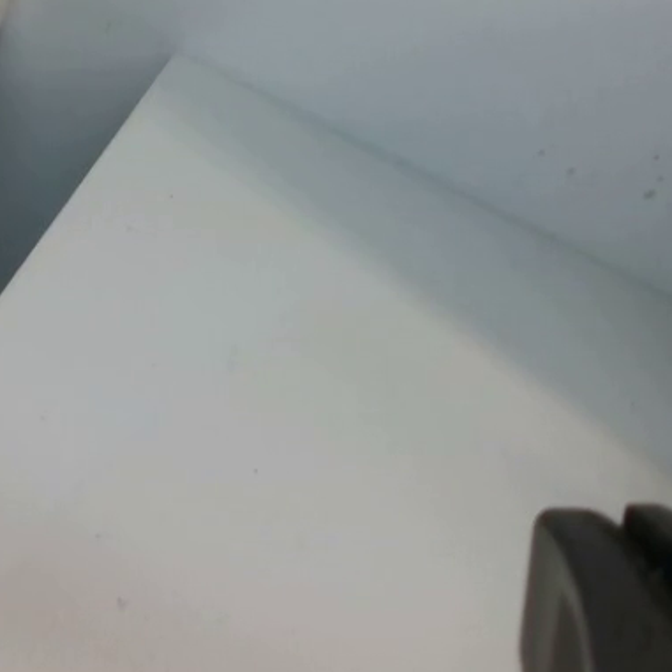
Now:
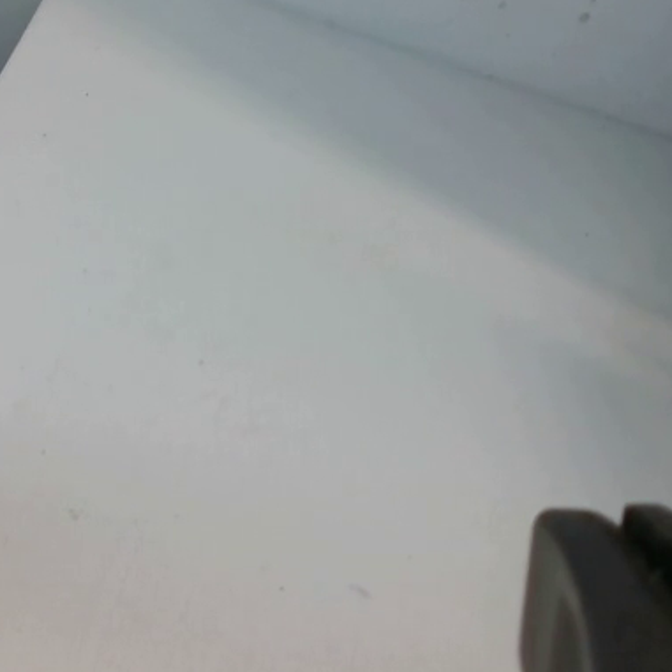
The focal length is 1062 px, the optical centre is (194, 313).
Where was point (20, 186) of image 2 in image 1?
[101, 274]
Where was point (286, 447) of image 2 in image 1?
[329, 569]
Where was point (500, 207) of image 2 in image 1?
[552, 364]
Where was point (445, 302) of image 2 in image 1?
[493, 450]
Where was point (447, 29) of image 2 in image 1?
[516, 185]
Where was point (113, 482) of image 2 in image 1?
[160, 577]
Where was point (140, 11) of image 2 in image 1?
[228, 126]
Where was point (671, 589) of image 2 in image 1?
on the gripper
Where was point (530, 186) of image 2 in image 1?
[582, 348]
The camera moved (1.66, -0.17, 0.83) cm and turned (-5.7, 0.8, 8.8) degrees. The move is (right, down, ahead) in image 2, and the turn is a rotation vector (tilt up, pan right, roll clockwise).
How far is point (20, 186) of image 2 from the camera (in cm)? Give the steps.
Same point in image 1: (101, 274)
Lens distortion: small
With the camera's turn undone = (101, 274) rotated by (5.7, -0.8, -8.8) degrees = (72, 184)
Parallax in x = 72 - 20 = 52 px
Pixels from centre = 72 - 194 = -122 px
Depth = (focal length × move right - pixels from centre × move ahead) / parallax = (1062 × 1.66 - (-122) × 0.83) / 52 = (1762.92 - (-101.26)) / 52 = 1864.18 / 52 = 35.8 cm
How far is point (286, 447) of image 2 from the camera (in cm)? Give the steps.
Same point in image 1: (329, 569)
Lens distortion: small
With the camera's turn undone = (329, 569) rotated by (5.7, -0.8, -8.8) degrees = (341, 438)
Parallax in x = 341 - 286 = 55 px
Pixels from centre = 341 - 194 = 147 px
Depth = (focal length × move right - pixels from centre × move ahead) / parallax = (1062 × 1.66 - 147 × 0.83) / 55 = (1762.92 - 122.01) / 55 = 1640.91 / 55 = 29.8 cm
